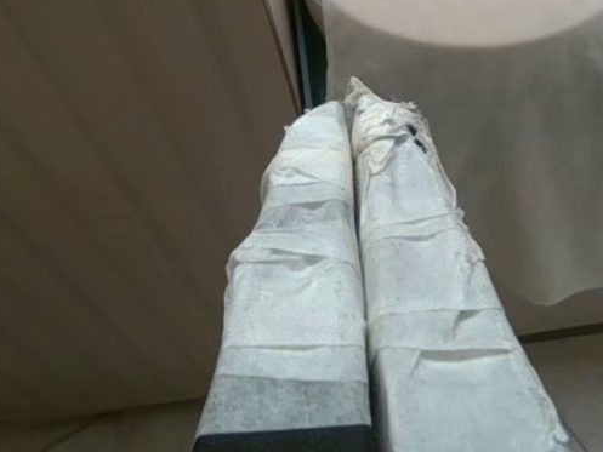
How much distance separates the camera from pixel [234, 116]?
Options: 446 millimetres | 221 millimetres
446 millimetres
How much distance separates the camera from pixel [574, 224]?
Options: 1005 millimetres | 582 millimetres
582 millimetres
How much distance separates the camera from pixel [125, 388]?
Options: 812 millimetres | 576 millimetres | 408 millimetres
812 millimetres
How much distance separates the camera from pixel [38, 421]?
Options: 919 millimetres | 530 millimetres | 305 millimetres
919 millimetres
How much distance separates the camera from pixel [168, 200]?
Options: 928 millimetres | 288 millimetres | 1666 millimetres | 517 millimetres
517 millimetres
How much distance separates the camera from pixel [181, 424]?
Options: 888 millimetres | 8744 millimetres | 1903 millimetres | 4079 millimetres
888 millimetres
